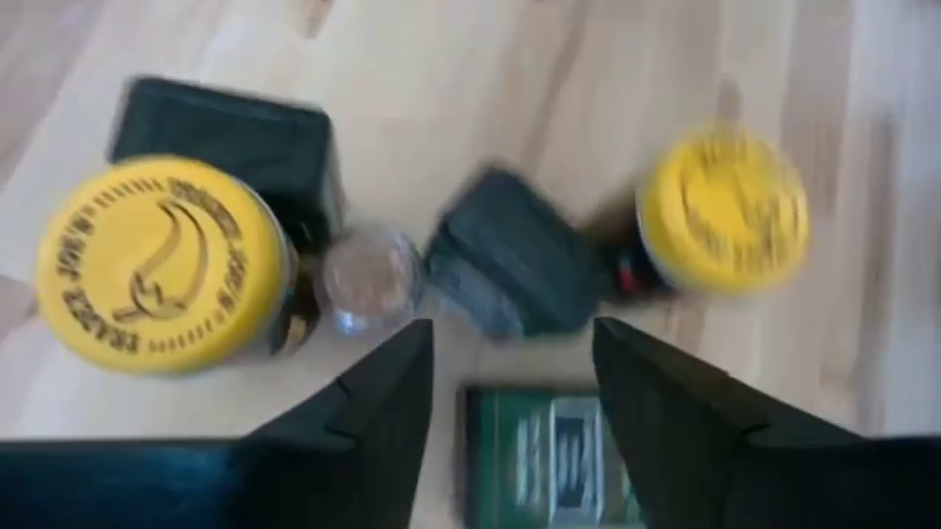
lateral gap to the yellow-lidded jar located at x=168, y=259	left 7.5 cm
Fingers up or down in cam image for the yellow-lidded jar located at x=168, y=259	up
